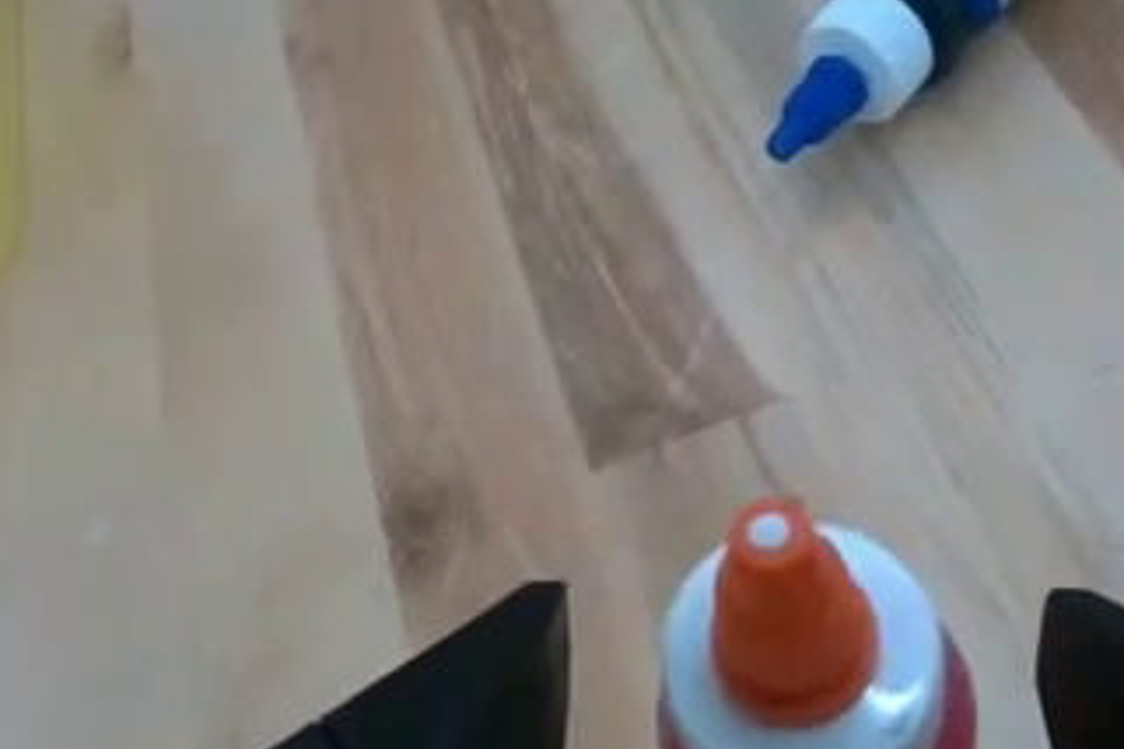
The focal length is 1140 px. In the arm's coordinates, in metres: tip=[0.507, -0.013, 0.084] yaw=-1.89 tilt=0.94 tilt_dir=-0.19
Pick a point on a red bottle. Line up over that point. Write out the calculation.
Red bottle: at (807, 719)
Going straight down, the gripper lands at: (815, 632)
Offset right in the image ≈ -0.001 m
Offset up in the image ≈ -0.011 m
Image right, in the arm's axes = (cos(yaw), sin(yaw)) = (cos(-1.89), sin(-1.89)) = (-0.314, -0.949)
Image up, in the arm's axes = (-sin(yaw), cos(yaw)) = (0.949, -0.314)
Move = offset right · image right + offset up · image up = -0.001 · (-0.314, -0.949) + (-0.011) · (0.949, -0.314) = (-0.010, 0.004) m
Goal = tip + move = (0.507, -0.013) + (-0.010, 0.004) = (0.497, -0.009) m
Length of the move = √((-0.010)² + 0.004²) = 0.011 m
Lined up already (within 0.02 m)? 0.011 < 0.02, so yes
